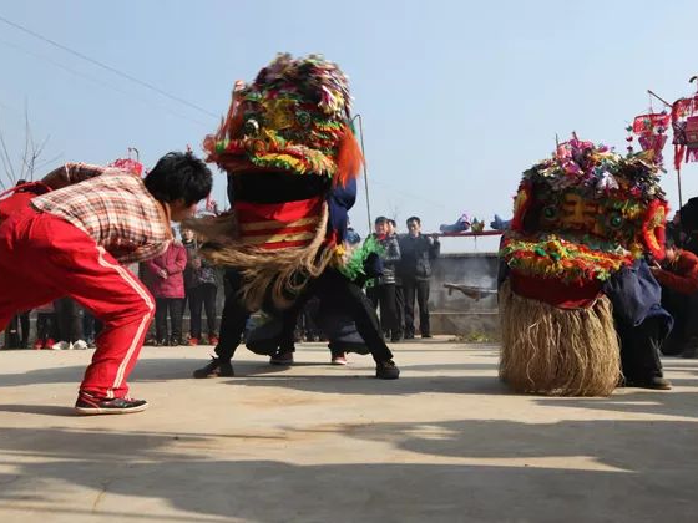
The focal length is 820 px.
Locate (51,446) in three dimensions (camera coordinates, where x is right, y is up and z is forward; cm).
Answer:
(-112, -70, 308)

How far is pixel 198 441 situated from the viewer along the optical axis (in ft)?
10.3

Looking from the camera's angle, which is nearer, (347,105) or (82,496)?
(82,496)

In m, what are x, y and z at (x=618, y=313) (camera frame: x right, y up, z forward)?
(1.51, -0.29, 4.62)

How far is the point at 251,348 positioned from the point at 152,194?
1952 millimetres

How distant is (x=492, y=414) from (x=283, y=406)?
1027 millimetres

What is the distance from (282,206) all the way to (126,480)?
2.78 metres

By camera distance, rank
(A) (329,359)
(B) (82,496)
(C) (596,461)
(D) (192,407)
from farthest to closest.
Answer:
(A) (329,359) > (D) (192,407) > (C) (596,461) > (B) (82,496)

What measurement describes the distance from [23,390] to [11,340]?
638cm

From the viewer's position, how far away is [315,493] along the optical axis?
237 centimetres

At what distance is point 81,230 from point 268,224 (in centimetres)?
150

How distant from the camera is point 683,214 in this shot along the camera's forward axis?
731 centimetres

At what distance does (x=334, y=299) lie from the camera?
5.39 meters

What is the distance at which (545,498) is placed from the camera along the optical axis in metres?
2.31

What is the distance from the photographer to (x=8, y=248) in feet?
12.3

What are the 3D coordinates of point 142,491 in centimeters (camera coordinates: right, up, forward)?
(-60, -67, 239)

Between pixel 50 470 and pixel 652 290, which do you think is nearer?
pixel 50 470

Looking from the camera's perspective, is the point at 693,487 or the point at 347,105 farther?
the point at 347,105

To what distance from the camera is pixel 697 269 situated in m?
6.38

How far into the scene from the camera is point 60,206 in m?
3.81

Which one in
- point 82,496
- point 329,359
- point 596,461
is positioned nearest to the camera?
point 82,496

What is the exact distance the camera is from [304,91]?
17.1 feet

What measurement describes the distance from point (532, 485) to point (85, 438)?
5.78ft
